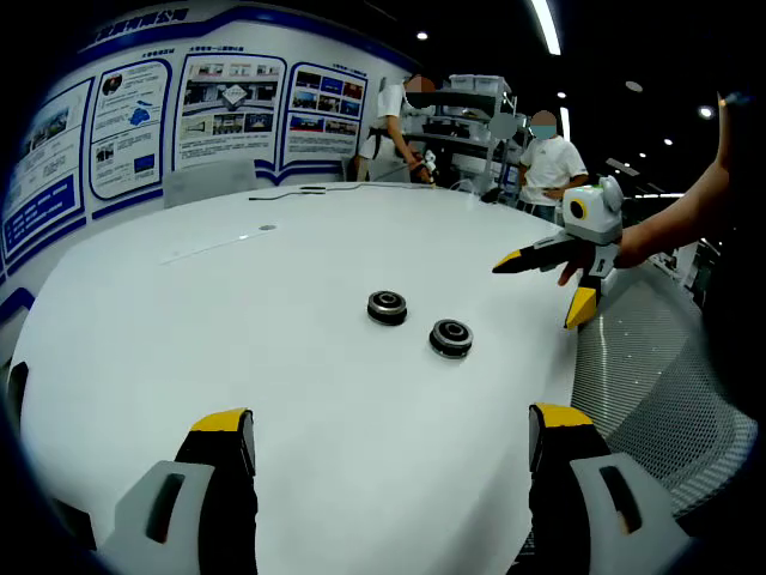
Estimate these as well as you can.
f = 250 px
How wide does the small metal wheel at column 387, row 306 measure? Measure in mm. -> 41 mm
